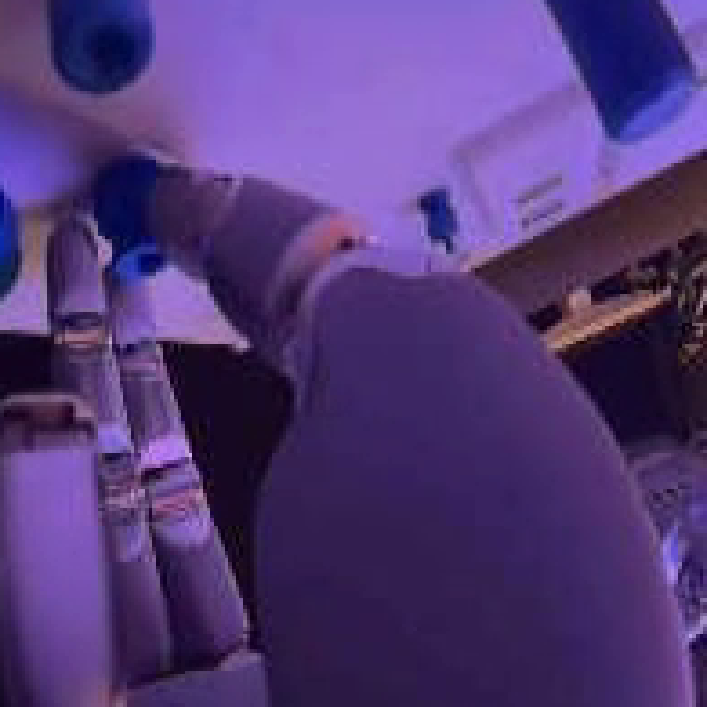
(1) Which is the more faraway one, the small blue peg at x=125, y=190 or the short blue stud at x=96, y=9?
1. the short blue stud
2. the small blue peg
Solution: 2
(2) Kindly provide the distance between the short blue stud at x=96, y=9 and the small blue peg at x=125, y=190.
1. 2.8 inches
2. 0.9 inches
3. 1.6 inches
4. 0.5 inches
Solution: 1
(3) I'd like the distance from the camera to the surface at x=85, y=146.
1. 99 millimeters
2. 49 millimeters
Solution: 1
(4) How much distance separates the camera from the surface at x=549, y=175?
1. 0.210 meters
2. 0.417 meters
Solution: 1
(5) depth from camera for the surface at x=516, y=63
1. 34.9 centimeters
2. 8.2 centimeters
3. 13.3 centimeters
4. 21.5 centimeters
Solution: 3
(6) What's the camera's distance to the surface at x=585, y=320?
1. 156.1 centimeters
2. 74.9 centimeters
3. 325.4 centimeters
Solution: 1
